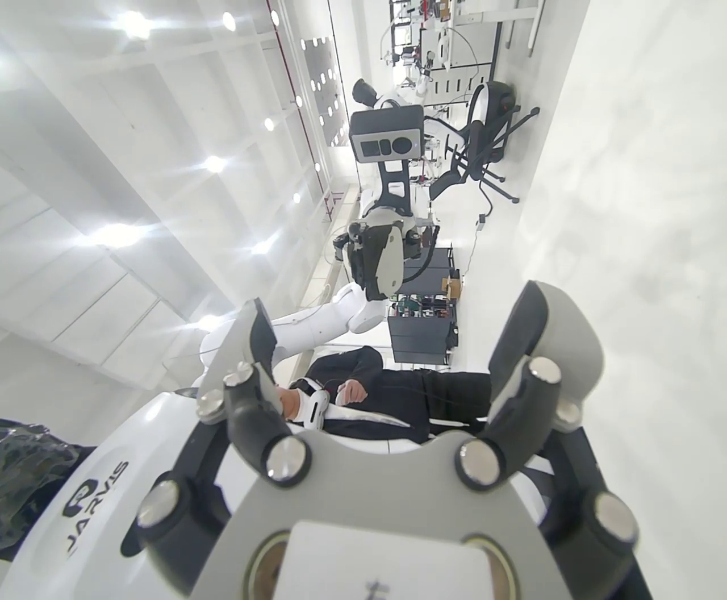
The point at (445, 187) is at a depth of 2.39m.
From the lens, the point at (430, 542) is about 0.05m away.
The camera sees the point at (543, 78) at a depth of 1.74m.
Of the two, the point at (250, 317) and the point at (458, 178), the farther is the point at (458, 178).
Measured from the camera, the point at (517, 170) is 2.12m away.
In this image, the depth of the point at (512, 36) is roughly 2.31m.
